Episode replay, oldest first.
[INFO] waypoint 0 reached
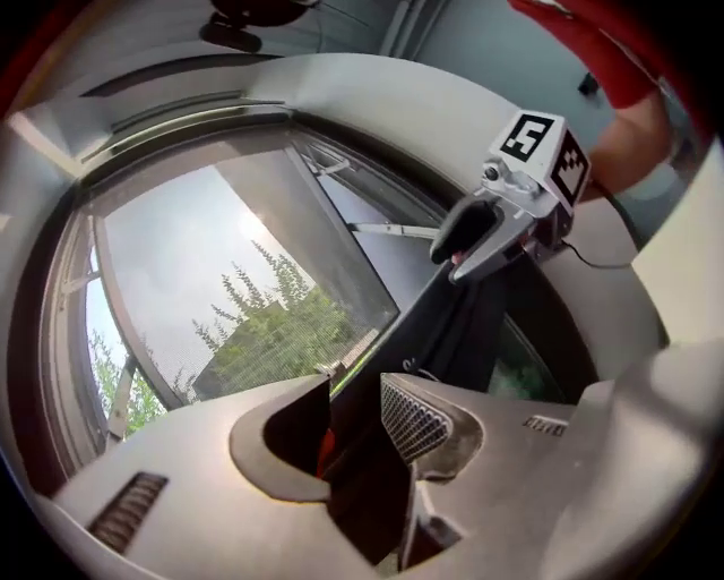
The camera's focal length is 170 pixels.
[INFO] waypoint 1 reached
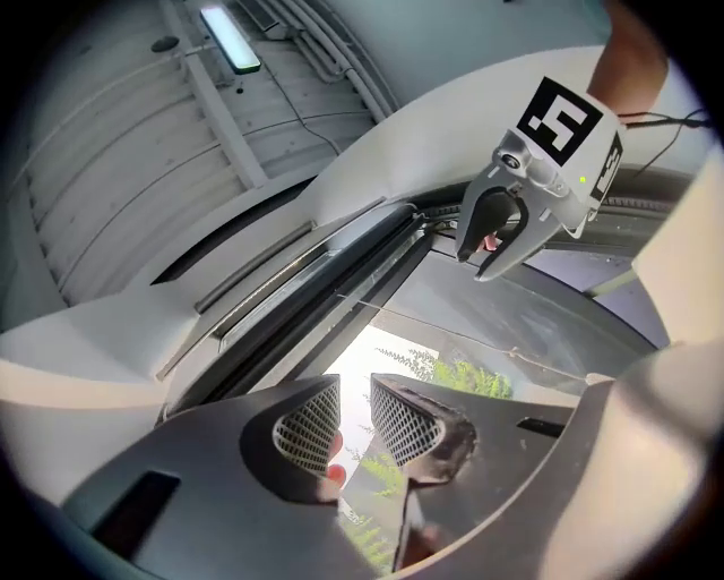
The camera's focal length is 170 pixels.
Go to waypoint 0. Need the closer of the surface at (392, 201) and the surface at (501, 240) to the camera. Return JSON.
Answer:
{"value": "surface at (501, 240)"}
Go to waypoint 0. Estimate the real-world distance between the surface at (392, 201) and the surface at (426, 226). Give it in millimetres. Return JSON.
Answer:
{"value_mm": 112}
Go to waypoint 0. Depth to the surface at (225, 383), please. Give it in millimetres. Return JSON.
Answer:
{"value_mm": 302}
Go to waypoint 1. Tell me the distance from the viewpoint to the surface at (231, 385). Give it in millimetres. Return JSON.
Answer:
{"value_mm": 194}
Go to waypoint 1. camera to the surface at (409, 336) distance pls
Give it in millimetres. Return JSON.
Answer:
{"value_mm": 299}
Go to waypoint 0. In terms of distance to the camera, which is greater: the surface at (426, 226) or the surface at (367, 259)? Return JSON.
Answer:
{"value": "surface at (367, 259)"}
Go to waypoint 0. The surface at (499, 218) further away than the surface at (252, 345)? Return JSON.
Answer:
{"value": false}
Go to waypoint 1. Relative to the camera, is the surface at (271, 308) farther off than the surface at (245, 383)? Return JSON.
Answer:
{"value": true}
